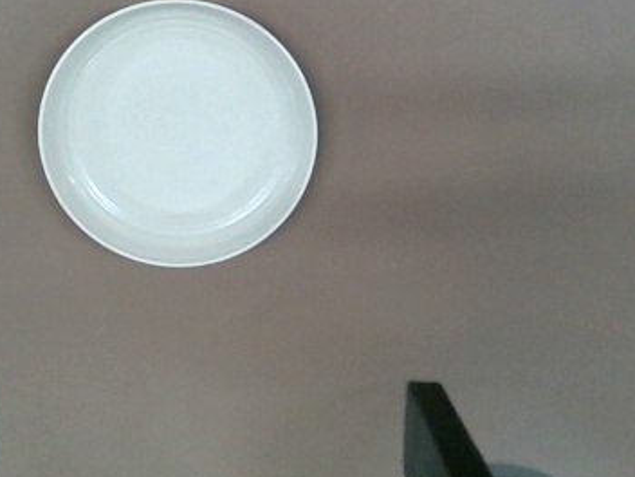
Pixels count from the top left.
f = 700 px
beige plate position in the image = 179,134
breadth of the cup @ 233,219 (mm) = cup not found
